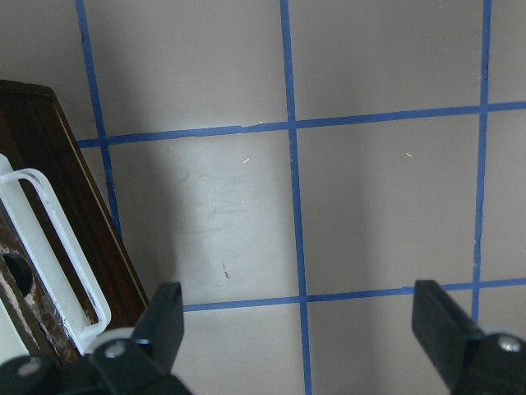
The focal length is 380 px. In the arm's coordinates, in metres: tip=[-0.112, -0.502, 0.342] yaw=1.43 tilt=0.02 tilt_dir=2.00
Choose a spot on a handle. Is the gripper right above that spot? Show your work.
Handle: at (83, 332)
Going straight down, the gripper lands at: (279, 175)
Error right in the picture ≈ -0.184 m
Error up in the picture ≈ -0.118 m
Picture right, in the arm's axes = (cos(yaw), sin(yaw)) = (cos(1.43), sin(1.43)) = (0.140, 0.990)
Picture up, in the arm's axes = (-sin(yaw), cos(yaw)) = (-0.990, 0.140)
Move = error right × picture right + error up × picture up = -0.184 × (0.140, 0.990) + (-0.118) × (-0.990, 0.140) = (0.091, -0.199) m
New position = tip + move = (-0.112, -0.502) + (0.091, -0.199) = (-0.021, -0.701) m
Distance to move = √(0.091² + (-0.199)²) = 0.219 m
Lined up (within 0.02 m)? 0.219 ≥ 0.02, so no
